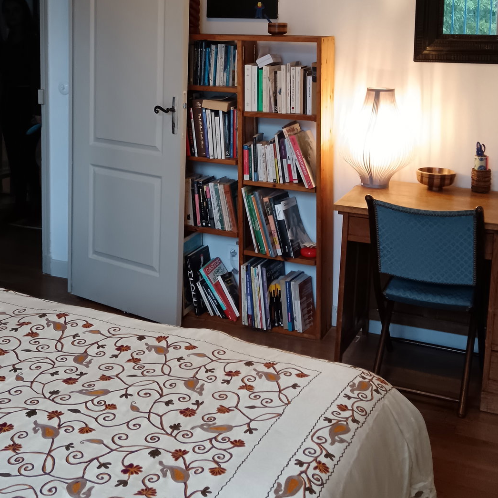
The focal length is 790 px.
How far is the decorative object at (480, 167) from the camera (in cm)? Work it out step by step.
Edges: (482, 143), (480, 193)
True size: about 22.2 cm
Size in pixels = sqrt((482 - 480)^2 + (193 - 143)^2) = 50 px
Distance = focal length * true size / size in pixels = 790 * 22.2 / 50 = 350.8 cm
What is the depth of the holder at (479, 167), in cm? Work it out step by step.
Edges: (480, 142), (480, 193)
True size: about 22.5 cm
Size in pixels = 193 - 142 = 51 px
Distance = focal length * true size / size in pixels = 790 * 22.5 / 51 = 348.5 cm
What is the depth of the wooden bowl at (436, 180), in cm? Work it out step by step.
Edges: (416, 174), (456, 175)
True size: about 17.8 cm
Size in pixels = sqrt((456 - 416)^2 + (175 - 174)^2) = 40 px
Distance = focal length * true size / size in pixels = 790 * 17.8 / 40 = 351.6 cm
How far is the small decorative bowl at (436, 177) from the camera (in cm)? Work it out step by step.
Edges: (416, 175), (455, 177)
True size: about 17.4 cm
Size in pixels = sqrt((455 - 416)^2 + (177 - 175)^2) = 39 px
Distance = focal length * true size / size in pixels = 790 * 17.4 / 39 = 352.5 cm
